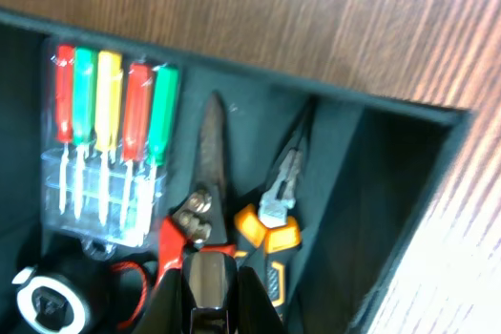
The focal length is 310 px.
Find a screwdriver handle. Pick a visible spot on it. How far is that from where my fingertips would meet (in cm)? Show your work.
Where the fingertips would meet: at (208, 282), depth ≈ 9.5 cm
Screwdriver handle: at (64, 56), depth ≈ 16.0 cm
Forward = object depth − fingertip depth = 16.0 − 9.5 = 6.5 cm
Right of the fingertips ≈ -7.6 cm
Down from the fingertips ≈ -9.4 cm
Distance = √(forward² + right² + down²) = √(6.5² + (-7.6)² + (-9.4)²) = 13.7 cm
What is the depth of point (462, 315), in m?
0.188
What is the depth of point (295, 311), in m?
0.182
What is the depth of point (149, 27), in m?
0.164
